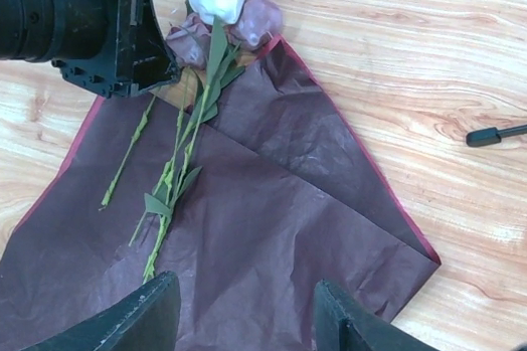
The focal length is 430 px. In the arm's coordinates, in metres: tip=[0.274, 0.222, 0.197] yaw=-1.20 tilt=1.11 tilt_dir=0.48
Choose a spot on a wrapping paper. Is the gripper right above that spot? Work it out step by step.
Wrapping paper: at (292, 218)
Going straight down, the gripper lands at: (309, 307)
Offset right in the picture ≈ -0.005 m
Offset up in the picture ≈ 0.058 m
Picture right, in the arm's axes = (cos(yaw), sin(yaw)) = (cos(-1.20), sin(-1.20)) = (0.362, -0.932)
Picture up, in the arm's axes = (-sin(yaw), cos(yaw)) = (0.932, 0.362)
Move = offset right · picture right + offset up · picture up = -0.005 · (0.362, -0.932) + 0.058 · (0.932, 0.362) = (0.052, 0.026) m
Target = tip + move = (0.274, 0.222) + (0.052, 0.026) = (0.326, 0.248) m
Distance to move = √(0.052² + 0.026²) = 0.058 m
Lined up (within 0.02 m)? 0.058 ≥ 0.02, so no
